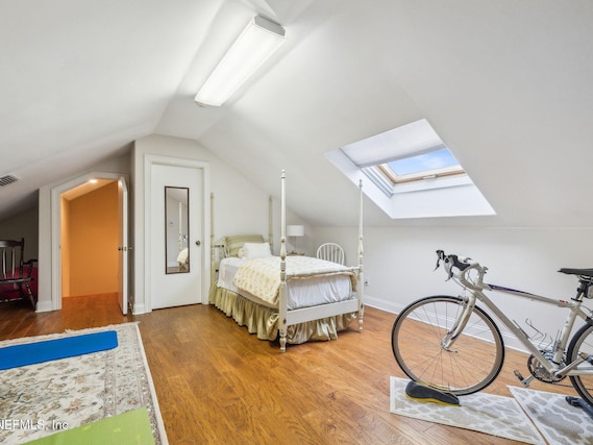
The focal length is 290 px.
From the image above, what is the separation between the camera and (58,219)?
3.99 metres

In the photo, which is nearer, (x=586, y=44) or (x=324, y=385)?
(x=586, y=44)

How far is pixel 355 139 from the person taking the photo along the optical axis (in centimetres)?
288

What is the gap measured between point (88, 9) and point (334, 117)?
1954mm

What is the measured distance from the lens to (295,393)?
2040 millimetres

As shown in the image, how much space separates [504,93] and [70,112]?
2989mm

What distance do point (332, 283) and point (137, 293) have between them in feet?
8.80

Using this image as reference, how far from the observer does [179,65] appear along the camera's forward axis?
7.21 ft

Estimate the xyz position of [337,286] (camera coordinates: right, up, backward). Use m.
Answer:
(0.44, -0.70, -3.19)

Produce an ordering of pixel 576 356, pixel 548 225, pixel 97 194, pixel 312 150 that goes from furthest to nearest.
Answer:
1. pixel 97 194
2. pixel 312 150
3. pixel 548 225
4. pixel 576 356

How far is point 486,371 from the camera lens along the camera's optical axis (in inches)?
94.4

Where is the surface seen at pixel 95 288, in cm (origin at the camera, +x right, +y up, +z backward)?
(-422, -137, -589)

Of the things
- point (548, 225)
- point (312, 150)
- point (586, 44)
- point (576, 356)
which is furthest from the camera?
point (312, 150)

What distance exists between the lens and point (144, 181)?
3.94 meters

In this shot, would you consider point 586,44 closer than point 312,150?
Yes

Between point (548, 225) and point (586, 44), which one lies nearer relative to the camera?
point (586, 44)

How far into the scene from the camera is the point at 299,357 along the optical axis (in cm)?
261

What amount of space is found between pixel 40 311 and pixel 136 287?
1394 mm

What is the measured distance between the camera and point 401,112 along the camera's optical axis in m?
2.34

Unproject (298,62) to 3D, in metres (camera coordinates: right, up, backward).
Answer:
(0.01, 1.26, -2.27)

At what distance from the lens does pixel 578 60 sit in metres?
1.55

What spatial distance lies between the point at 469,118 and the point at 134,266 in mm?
4105

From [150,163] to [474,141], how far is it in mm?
3836
